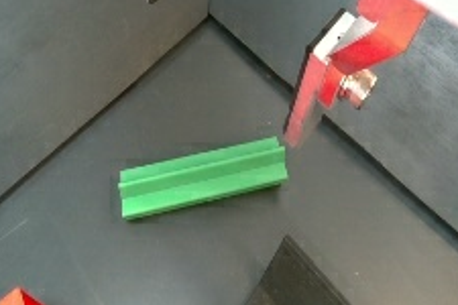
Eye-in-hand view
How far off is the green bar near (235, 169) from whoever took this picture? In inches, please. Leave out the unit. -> 11.4
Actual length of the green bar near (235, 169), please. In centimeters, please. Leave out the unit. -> 15.0
